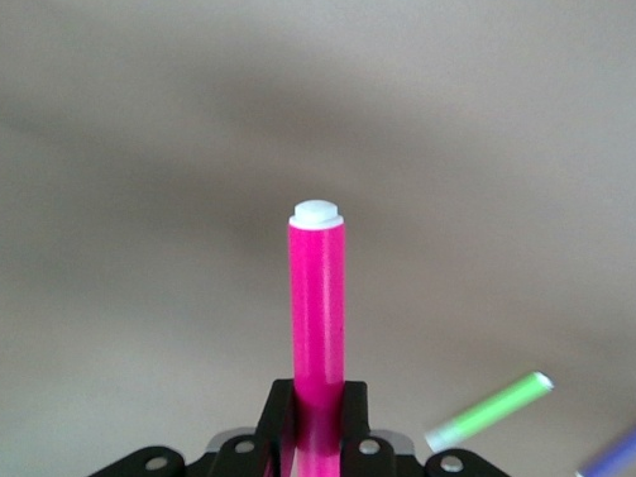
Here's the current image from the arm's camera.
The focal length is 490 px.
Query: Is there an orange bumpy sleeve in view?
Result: No
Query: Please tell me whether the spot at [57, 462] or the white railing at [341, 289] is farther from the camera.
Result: No white railing in view
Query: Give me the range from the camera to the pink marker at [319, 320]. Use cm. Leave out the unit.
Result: 13.6
